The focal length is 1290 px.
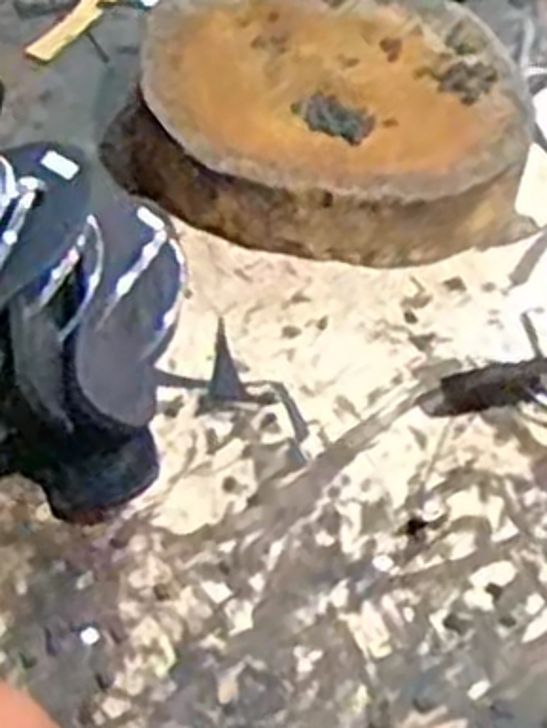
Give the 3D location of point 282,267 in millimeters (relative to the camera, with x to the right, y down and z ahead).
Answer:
(8, -83, 1122)

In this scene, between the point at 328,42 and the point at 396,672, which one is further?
the point at 328,42

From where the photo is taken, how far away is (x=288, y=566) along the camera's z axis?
932 mm

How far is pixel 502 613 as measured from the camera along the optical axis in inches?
36.65

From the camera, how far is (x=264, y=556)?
93.6 centimetres

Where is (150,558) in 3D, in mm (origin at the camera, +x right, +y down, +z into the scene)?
(-88, 140, 924)

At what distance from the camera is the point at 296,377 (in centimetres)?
105.2

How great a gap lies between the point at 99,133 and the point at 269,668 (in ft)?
1.924

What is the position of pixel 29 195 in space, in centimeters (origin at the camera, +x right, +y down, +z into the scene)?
(-16.3, -11.3, 85.3)

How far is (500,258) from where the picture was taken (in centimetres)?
117.2

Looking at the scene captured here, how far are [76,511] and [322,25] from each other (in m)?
0.559

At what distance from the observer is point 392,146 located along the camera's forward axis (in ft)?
3.750

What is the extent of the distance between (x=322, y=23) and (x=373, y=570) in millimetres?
563

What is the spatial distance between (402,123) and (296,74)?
0.364ft

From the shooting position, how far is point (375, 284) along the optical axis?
3.697 ft

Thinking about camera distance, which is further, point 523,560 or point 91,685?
point 523,560

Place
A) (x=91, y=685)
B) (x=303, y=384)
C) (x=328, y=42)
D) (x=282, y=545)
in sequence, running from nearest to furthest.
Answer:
(x=91, y=685) < (x=282, y=545) < (x=303, y=384) < (x=328, y=42)

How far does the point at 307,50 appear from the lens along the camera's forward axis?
122.2 centimetres

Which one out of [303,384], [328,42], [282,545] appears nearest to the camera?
[282,545]

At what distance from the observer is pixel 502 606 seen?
934 mm

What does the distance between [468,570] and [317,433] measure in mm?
156

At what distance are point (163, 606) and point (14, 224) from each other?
0.285m
